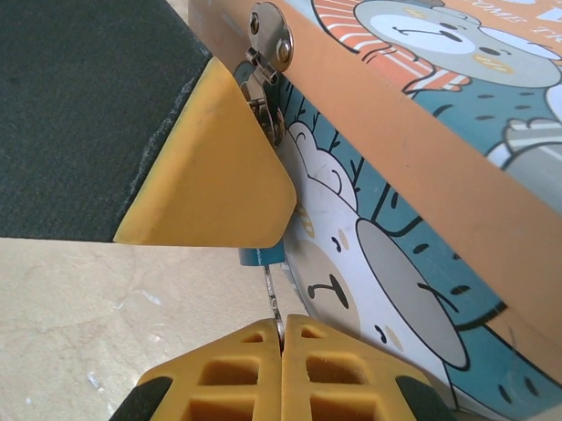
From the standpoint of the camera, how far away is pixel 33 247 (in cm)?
22.4

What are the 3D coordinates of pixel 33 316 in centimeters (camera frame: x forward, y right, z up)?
(19.7, -13.7, -5.9)

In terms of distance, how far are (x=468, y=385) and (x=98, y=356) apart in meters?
0.17

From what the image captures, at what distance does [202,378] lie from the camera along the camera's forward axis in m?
0.07

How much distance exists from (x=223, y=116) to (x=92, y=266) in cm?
17.4

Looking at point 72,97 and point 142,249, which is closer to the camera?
point 72,97

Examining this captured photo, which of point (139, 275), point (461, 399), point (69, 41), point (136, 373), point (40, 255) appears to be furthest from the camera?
point (40, 255)

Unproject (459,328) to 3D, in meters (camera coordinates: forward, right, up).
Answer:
(0.070, 0.035, -0.023)

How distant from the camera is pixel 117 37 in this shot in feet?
0.17

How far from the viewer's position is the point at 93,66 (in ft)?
0.17

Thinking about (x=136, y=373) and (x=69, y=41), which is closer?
(x=69, y=41)

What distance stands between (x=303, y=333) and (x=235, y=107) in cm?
5.3

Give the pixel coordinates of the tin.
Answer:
[430, 171]

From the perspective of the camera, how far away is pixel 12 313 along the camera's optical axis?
202 mm

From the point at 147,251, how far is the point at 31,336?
7.5 cm

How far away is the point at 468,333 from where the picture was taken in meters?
0.07

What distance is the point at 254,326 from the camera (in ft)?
0.28

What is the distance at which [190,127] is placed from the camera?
65mm

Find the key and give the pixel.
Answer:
(272, 300)
